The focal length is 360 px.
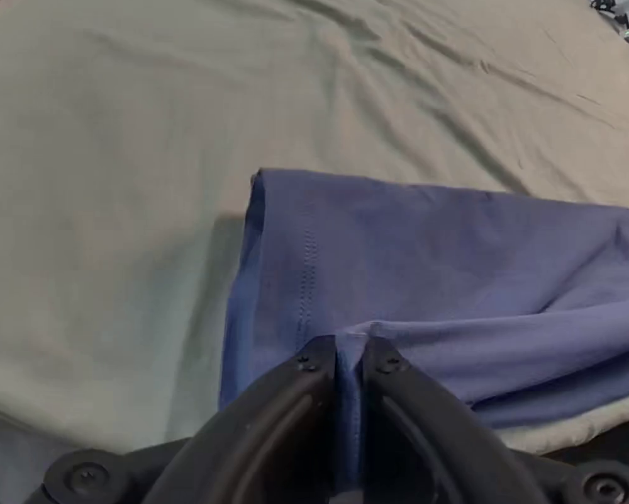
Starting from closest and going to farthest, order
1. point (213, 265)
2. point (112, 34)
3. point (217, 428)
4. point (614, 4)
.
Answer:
point (217, 428), point (213, 265), point (112, 34), point (614, 4)

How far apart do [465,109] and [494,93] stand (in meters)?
0.06

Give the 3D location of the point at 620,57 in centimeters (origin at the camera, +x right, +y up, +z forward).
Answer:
(67.7, 40.5, 50.2)

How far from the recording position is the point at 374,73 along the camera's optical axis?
0.26 m

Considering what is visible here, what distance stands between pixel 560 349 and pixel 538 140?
0.22m

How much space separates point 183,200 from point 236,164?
0.125ft

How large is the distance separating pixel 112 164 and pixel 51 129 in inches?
2.39

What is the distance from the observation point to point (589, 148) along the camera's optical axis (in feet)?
0.94

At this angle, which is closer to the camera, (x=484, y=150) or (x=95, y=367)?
(x=95, y=367)

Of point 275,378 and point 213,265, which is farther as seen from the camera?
point 213,265

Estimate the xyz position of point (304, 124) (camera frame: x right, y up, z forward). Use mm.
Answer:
(-7, 83, 223)

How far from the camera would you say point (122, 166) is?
0.18 metres

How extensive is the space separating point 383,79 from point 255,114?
0.12 m

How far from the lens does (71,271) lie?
6.11 inches

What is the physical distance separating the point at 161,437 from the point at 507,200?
0.22 meters

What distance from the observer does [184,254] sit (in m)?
0.17

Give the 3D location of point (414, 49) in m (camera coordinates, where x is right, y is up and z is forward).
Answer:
(0.092, 0.190, 0.289)

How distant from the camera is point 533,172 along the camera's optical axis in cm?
24.7

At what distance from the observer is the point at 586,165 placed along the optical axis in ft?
0.89

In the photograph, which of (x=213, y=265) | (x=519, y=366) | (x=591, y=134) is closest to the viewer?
(x=519, y=366)

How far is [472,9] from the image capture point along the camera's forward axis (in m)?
0.38

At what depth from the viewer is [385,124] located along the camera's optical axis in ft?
0.78

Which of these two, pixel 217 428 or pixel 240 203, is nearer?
pixel 217 428
